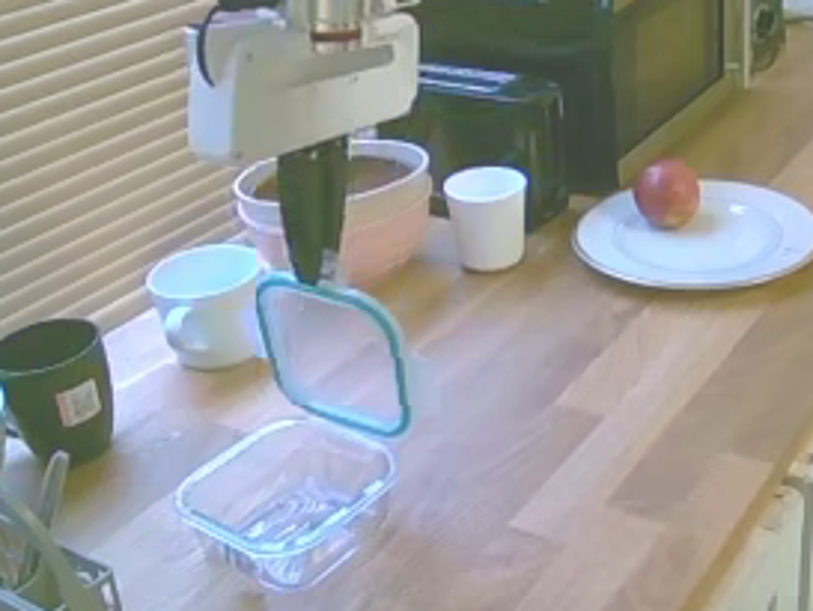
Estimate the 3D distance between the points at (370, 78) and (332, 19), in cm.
8.2
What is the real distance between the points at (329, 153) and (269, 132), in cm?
7.4
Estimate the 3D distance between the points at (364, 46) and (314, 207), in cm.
11.1
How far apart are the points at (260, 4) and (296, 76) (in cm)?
4.9
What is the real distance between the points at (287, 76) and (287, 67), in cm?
0.5
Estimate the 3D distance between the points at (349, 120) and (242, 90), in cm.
11.0
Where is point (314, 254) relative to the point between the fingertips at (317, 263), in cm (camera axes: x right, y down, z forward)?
0.1, -0.6, -1.5
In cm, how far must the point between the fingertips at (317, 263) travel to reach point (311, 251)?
1.7
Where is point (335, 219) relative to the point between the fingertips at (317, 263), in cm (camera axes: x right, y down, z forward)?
1.4, -3.0, -0.9
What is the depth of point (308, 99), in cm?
72.7
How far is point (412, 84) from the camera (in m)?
0.828
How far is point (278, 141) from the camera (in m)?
0.710
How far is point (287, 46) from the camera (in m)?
0.699
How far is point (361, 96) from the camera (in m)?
0.777
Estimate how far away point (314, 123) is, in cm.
73.7
